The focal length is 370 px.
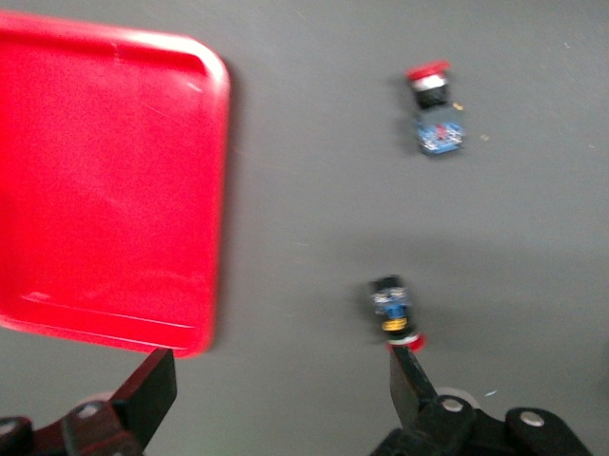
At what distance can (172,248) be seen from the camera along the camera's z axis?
0.409 metres

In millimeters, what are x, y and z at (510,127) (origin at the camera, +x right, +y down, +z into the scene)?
(194, -100, 350)

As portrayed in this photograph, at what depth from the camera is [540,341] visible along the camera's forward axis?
39.9 cm

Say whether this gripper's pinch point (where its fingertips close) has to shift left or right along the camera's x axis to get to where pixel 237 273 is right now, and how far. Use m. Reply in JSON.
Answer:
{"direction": "left", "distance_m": 0.068}

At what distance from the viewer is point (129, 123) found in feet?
1.245

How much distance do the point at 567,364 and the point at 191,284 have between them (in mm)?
427

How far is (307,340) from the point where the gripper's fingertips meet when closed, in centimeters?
26.8

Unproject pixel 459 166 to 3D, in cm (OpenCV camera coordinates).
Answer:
(15.0, -6.5, 36.3)

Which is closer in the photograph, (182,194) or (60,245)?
(182,194)

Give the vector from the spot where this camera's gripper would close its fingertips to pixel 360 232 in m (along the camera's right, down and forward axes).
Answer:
(0.066, -0.062, 0.224)

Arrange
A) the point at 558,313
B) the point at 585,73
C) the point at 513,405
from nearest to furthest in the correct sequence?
1. the point at 585,73
2. the point at 558,313
3. the point at 513,405

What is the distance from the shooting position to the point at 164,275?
16.48 inches

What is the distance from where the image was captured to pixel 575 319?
0.390 m

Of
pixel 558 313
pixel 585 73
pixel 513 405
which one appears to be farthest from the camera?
pixel 513 405

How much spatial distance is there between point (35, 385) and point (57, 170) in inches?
11.33

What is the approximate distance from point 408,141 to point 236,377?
33.5 cm

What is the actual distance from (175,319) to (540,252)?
40.6 centimetres

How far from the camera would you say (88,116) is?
15.03 inches

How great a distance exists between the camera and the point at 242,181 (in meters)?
0.385

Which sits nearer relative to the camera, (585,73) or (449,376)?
(585,73)

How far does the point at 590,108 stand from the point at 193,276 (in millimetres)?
431

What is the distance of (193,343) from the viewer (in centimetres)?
41.7

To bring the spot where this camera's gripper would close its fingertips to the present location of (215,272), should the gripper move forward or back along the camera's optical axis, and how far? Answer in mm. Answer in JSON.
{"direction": "forward", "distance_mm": 233}

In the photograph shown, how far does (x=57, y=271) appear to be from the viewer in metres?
0.430

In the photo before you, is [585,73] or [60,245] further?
[60,245]

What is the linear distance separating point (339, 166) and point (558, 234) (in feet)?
0.760

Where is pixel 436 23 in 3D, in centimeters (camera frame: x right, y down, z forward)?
(11.8, -19.1, 33.4)
